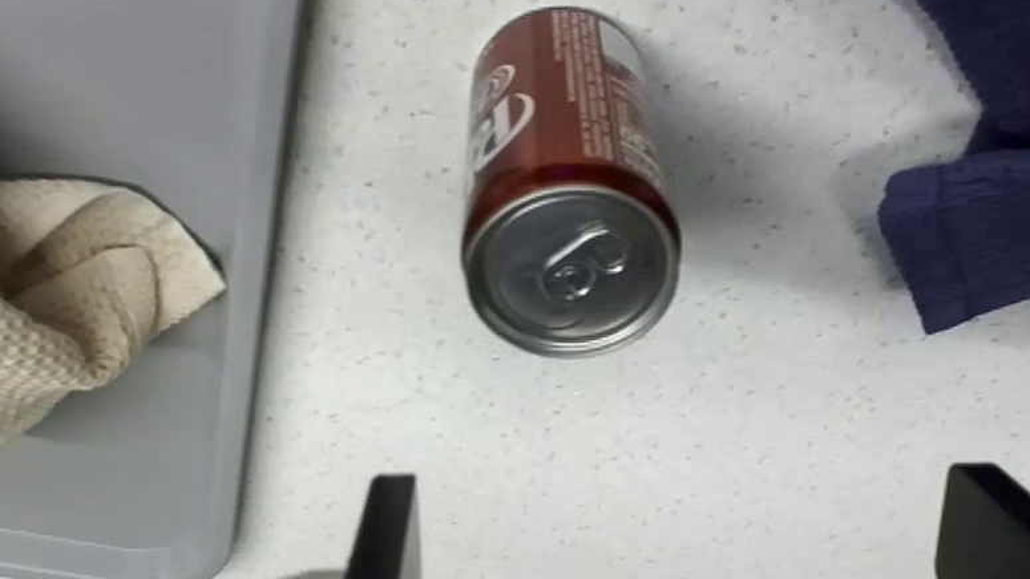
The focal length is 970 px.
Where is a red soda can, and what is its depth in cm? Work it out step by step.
Pixel: (569, 251)
Endpoints: (473, 181), (663, 181)
Apparent span = 663 - 473 = 190 px
Real span ≈ 4.8 cm
Distance from the camera = focal length · real span / apparent span = 970 · 4.8 / 190 = 24.5 cm
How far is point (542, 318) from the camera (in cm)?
24.8
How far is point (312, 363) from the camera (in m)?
0.405
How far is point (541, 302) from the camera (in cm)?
24.5
